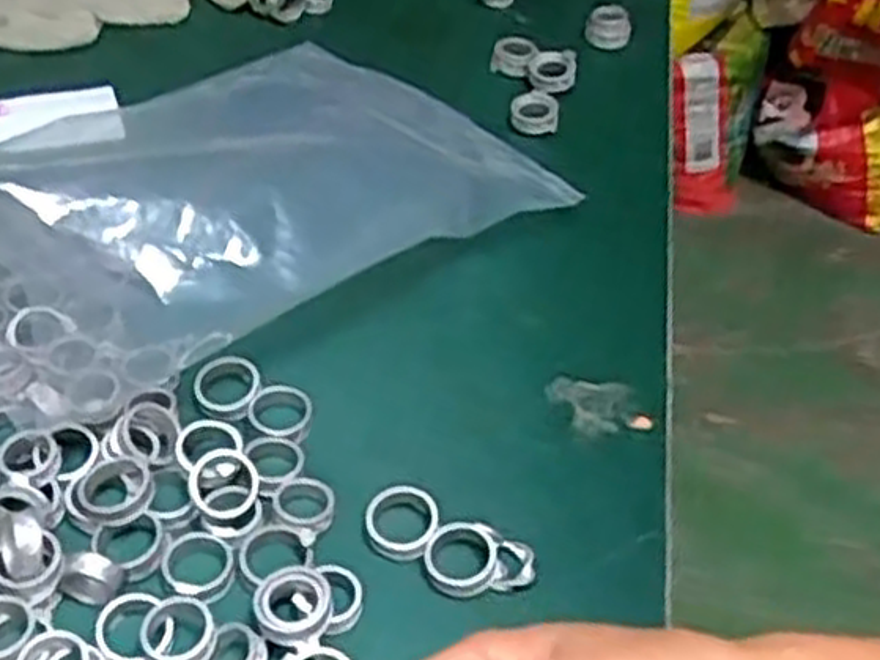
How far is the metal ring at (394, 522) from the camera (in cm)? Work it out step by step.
Edge pixels: (362, 523), (440, 523)
Real size ≈ 3.0 cm
Size in pixels = 440 − 362 = 78 px
Focal length ≈ 1110 px
Depth = focal length × real size ÷ size in pixels = 1110 × 3.0 ÷ 78 = 42.7 cm
